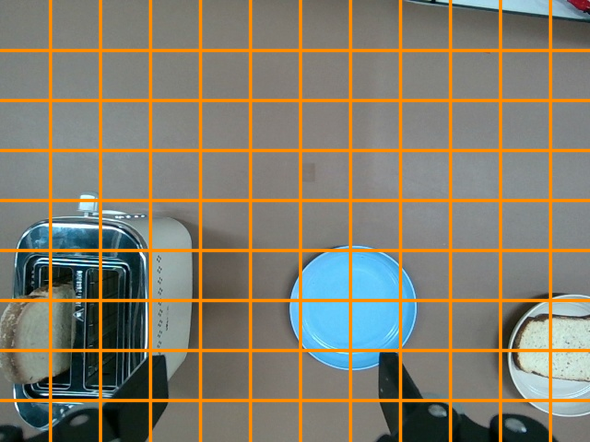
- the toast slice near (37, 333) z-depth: 377 millimetres
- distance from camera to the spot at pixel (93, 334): 414 millimetres
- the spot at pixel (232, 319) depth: 584 millimetres
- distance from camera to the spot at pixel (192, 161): 570 millimetres
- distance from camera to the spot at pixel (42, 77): 563 millimetres
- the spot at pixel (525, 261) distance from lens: 578 millimetres
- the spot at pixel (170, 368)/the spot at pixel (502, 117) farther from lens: the spot at pixel (502, 117)
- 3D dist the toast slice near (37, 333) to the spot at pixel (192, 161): 311 millimetres
